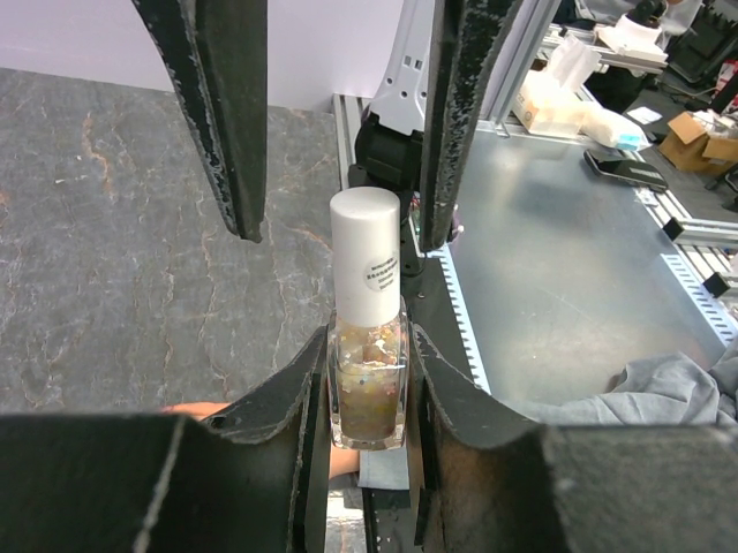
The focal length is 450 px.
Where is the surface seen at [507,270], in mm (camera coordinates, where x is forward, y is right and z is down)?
(565, 165, -10)

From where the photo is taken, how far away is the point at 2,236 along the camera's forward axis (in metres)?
0.441

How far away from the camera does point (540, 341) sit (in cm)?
49.9

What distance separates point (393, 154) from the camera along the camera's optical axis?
46.3 centimetres

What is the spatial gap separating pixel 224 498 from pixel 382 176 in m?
0.458

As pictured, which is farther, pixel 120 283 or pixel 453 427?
pixel 120 283

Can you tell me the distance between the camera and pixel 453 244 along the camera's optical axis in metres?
0.574

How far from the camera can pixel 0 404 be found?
0.342 m

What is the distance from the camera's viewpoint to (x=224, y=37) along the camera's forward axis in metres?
0.082

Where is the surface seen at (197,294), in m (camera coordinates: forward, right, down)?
(0.446, -0.176, 0.016)

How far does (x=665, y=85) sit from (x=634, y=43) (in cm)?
313.3

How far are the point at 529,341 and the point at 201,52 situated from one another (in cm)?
47.6

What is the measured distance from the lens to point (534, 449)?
3.9cm

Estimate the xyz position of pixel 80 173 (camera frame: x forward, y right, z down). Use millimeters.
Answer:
(520, -344, -122)

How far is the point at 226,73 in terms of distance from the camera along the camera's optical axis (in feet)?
0.274

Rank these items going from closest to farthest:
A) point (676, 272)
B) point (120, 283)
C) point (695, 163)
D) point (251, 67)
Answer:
point (251, 67), point (120, 283), point (676, 272), point (695, 163)

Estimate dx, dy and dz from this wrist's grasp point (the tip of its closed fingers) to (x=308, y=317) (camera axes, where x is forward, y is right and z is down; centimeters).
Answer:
(30.7, -6.6, 2.1)

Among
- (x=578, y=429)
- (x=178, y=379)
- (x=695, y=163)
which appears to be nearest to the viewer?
(x=578, y=429)

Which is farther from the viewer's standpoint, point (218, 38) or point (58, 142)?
point (58, 142)

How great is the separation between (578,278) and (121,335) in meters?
0.526

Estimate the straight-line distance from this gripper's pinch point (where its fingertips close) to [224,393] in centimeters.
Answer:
28.0

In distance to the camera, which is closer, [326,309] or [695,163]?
[326,309]

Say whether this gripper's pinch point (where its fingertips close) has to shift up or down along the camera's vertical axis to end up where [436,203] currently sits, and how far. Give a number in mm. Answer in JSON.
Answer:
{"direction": "up", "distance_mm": 34}

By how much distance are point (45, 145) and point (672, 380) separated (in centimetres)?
73.4

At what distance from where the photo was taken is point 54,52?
0.654 m

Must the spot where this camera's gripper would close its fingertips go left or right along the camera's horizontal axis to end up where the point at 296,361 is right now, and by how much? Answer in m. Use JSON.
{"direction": "left", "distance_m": 0.018}

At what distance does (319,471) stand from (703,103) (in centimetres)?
456.3
